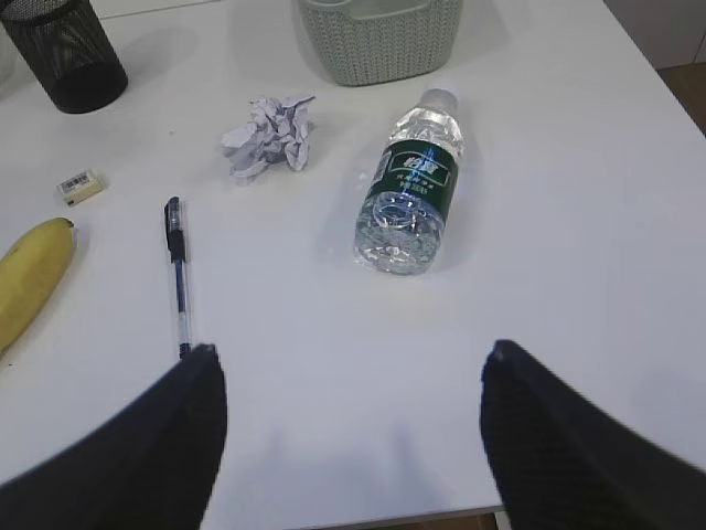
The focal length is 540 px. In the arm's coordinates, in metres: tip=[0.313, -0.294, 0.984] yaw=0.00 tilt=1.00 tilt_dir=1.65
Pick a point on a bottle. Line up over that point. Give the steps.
Bottle: at (413, 192)
Spot straight below the gripper: (392, 496)
Error right in the image ≈ 0.026 m
Error up in the image ≈ 0.179 m
Image right, in the arm's axes = (cos(yaw), sin(yaw)) = (cos(0.00), sin(0.00)) = (1.000, 0.000)
Image up, in the arm's axes = (-sin(yaw), cos(yaw)) = (0.000, 1.000)
Move = error right × image right + error up × image up = 0.026 × (1.000, 0.000) + 0.179 × (0.000, 1.000) = (0.026, 0.179) m
Goal = tip + move = (0.313, -0.294) + (0.026, 0.179) = (0.339, -0.115) m
Length of the move = √(0.026² + 0.179²) = 0.181 m
Lined up before moving (within 0.02 m)? 0.181 ≥ 0.02, so no
